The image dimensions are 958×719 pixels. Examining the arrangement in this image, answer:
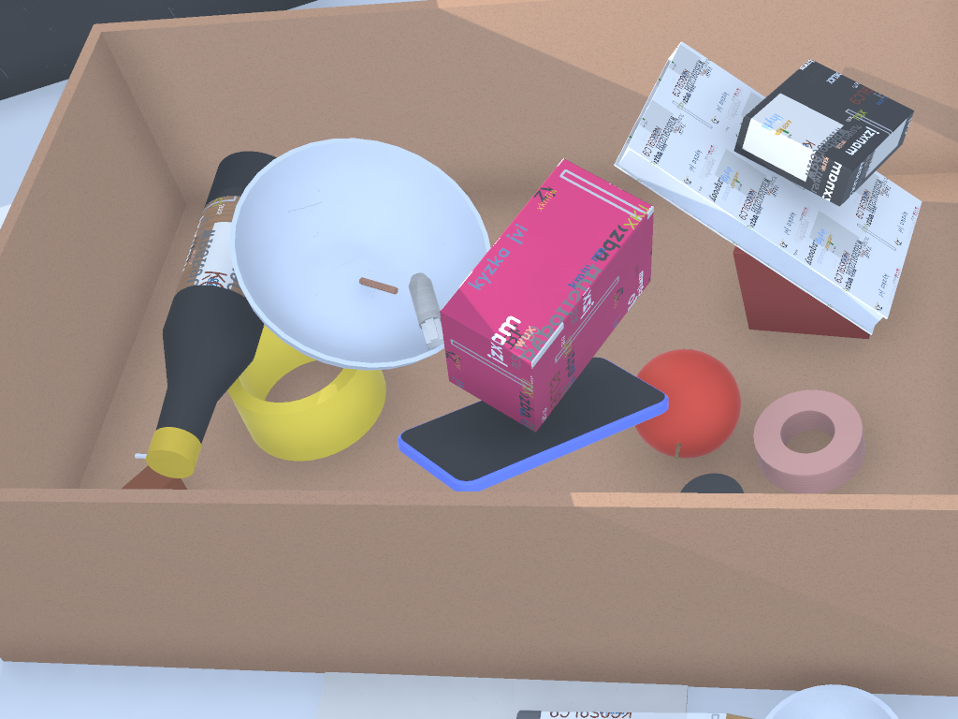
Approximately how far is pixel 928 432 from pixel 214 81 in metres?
0.539

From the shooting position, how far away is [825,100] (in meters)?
1.151

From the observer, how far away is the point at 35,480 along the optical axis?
4.085 ft

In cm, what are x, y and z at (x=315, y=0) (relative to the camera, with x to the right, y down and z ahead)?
(-13.2, -28.9, 158.7)

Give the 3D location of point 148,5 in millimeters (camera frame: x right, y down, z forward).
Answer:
(-262, -281, 1562)

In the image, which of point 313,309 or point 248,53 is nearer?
point 313,309

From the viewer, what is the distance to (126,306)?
4.481 ft

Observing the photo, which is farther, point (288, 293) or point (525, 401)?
point (288, 293)

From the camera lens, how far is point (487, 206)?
1378 millimetres

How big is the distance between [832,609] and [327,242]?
421 mm

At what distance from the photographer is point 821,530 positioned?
955 mm

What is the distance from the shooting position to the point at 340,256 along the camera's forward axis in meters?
1.248

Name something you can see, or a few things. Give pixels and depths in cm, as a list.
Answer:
- plug (427,309): 118.3 cm

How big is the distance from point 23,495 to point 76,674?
17.5cm

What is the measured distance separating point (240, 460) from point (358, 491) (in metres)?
0.278

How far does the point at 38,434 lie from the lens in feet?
4.102

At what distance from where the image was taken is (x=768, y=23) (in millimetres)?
1224

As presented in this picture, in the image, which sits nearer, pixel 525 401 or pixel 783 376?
pixel 525 401
